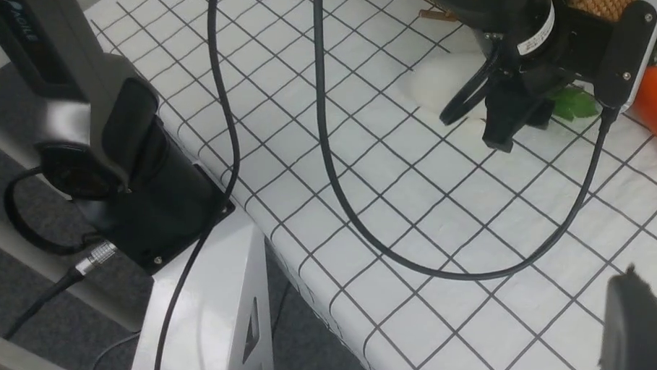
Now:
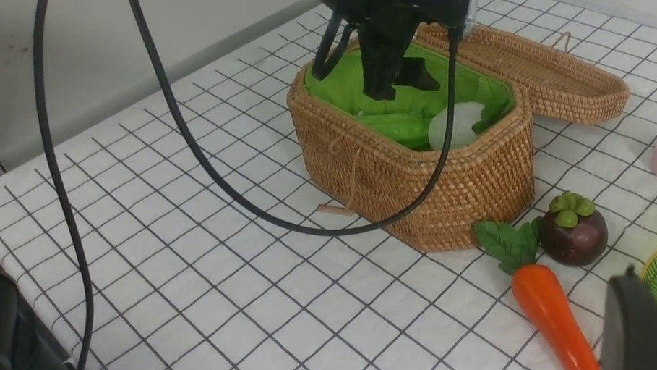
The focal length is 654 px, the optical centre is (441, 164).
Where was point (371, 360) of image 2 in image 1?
[479, 163]
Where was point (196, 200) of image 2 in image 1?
[298, 11]
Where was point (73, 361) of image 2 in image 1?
[200, 163]
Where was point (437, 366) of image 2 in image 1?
[546, 170]
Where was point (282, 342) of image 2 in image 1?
[392, 146]
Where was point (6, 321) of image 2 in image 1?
[136, 121]
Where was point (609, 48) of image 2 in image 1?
out of view
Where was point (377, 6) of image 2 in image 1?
moved
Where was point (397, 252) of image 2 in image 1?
hidden
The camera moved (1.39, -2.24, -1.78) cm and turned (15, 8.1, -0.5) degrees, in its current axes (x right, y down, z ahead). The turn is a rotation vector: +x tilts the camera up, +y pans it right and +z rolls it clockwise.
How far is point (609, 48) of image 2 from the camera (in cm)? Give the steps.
Same point in image 1: out of view, so can't triangulate
Depth ≈ 92.4 cm
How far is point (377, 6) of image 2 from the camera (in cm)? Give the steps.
Same point in image 1: it moved, so can't triangulate
Depth ≈ 48.7 cm
